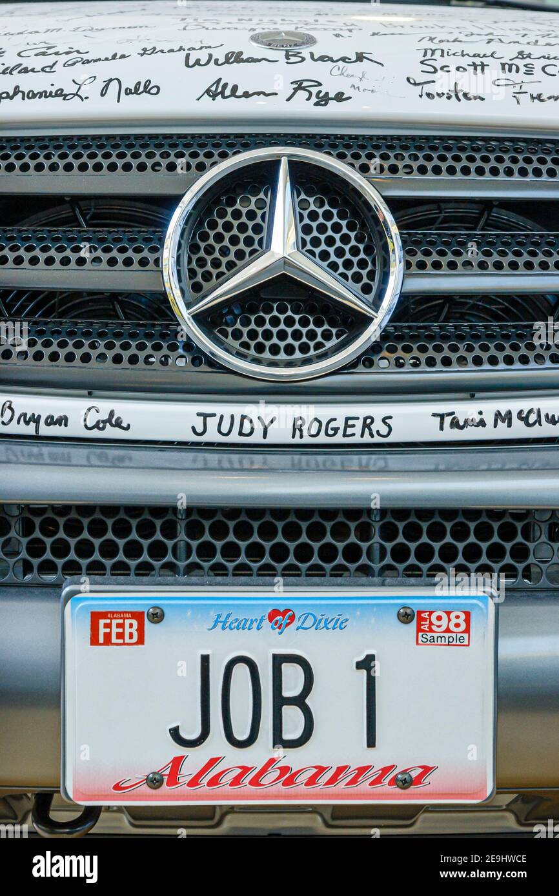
[request] What depth would a depth sensor at the camera report for the license plate at pixel (278, 698) in centimeters?
[reply] 91.6 cm
[request] What's the actual width across the mercedes-benz star emblem at pixel (282, 263) in centimeters?
[reply] 18.1 cm
[request] Where along the depth axis is the license plate frame, counting from the camera in centimeters?
[reply] 91.6 cm
[request] Need depth of the tow hook from the camera. [centimeters]
[reply] 97.4 cm
